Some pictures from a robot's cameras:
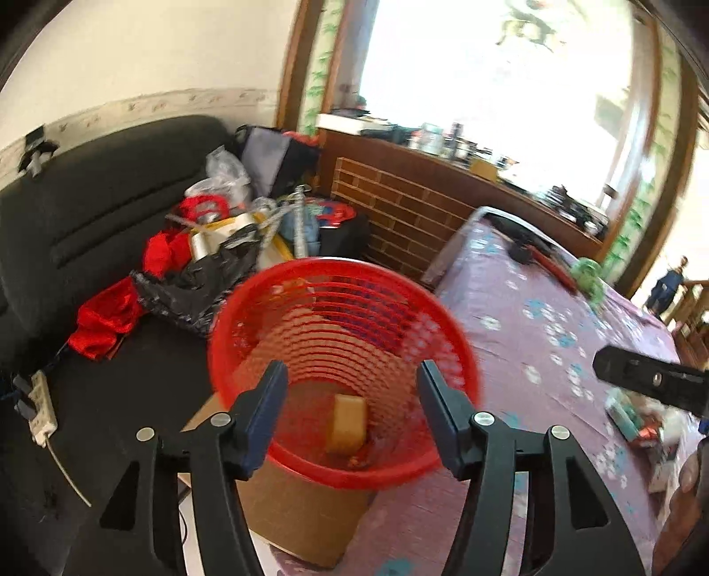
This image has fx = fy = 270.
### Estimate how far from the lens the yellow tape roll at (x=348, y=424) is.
About 25.9 centimeters from the camera.

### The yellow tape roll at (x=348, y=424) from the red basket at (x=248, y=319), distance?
Looks like 14.6 centimeters.

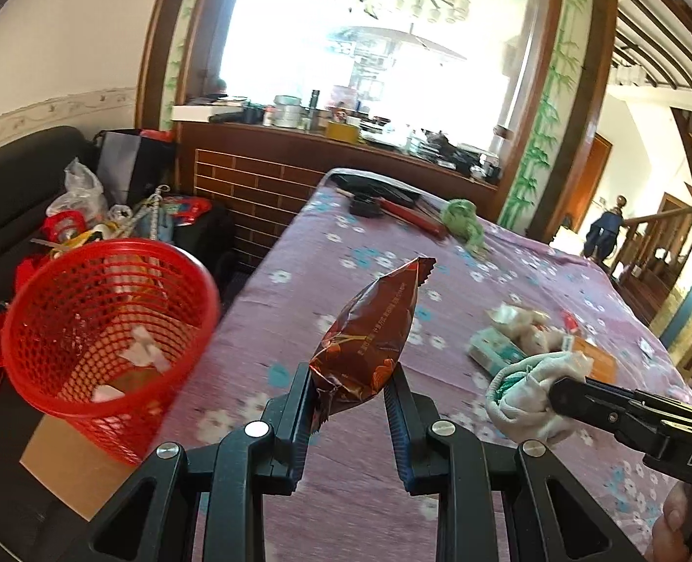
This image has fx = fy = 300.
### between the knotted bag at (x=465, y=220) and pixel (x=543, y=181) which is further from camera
The more distant is pixel (x=543, y=181).

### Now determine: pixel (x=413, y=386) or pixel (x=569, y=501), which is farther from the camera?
Pixel (x=413, y=386) is the more distant one.

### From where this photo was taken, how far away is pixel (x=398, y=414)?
It's 8.8 centimeters away.

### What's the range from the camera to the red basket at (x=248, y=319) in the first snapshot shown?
Depth: 21.5 centimeters.

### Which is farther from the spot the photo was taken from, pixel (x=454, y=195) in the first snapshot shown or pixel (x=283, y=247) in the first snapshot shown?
That's pixel (x=454, y=195) in the first snapshot shown.

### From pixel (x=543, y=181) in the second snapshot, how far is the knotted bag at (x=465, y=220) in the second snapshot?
It's about 71.1 centimeters.

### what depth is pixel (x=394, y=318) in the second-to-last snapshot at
28.1 centimeters or so.

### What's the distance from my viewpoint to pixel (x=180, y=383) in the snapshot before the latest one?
It's roughly 48.8 centimeters from the lens.

